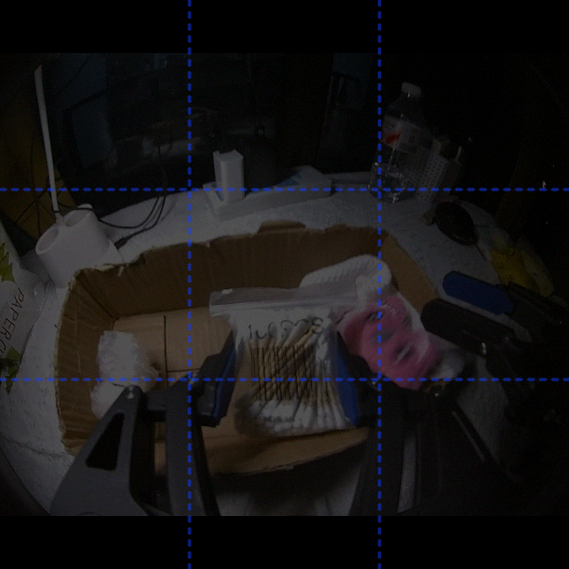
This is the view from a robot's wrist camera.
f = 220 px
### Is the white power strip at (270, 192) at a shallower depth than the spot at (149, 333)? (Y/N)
N.

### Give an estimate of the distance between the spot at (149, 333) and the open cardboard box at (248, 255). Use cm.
10.9

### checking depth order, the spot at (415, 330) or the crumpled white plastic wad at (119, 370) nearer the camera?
crumpled white plastic wad at (119, 370)

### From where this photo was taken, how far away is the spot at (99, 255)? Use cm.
19.1

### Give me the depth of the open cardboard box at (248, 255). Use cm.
15.4

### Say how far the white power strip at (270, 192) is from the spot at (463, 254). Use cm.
33.1

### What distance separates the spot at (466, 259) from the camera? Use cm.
26.6

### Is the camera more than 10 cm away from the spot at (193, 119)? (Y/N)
Y.

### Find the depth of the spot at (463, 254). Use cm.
27.3

